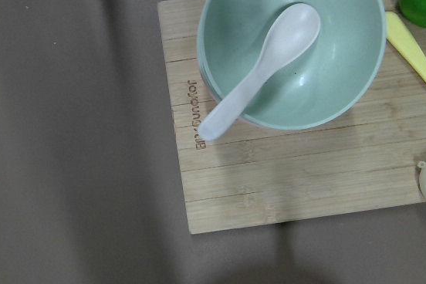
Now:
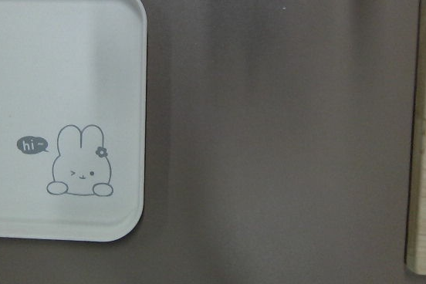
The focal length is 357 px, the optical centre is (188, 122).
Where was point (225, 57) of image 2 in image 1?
[16, 91]
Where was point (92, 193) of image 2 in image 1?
out of view
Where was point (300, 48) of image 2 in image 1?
[73, 72]
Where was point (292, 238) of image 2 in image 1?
[95, 227]
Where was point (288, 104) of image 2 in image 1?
[72, 119]
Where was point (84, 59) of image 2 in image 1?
out of view
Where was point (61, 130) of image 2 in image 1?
out of view
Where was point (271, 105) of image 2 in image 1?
[59, 122]
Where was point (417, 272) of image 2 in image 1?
[193, 233]
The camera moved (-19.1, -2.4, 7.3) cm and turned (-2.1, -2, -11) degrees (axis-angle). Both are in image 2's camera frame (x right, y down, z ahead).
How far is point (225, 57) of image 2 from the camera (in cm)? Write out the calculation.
Same point in image 1: (16, 91)
Lens distortion: small
With the camera's turn undone = (16, 91) rotated by (2.1, 2, 11) degrees = (40, 48)
Disparity in x = 40 - 225 = -185 px
Pixels from centre = 40 - 188 = -148 px
Depth = (focal length · move right - pixels from centre · move ahead) / disparity = (357 · (-19.1) - (-148) · 7.3) / (-185) = (-6818.7 - (-1080.4)) / (-185) = -5738.3 / (-185) = 31.0 cm
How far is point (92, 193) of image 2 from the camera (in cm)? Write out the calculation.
Same point in image 1: out of view, so can't triangulate
Estimated depth ≈ 31.7 cm
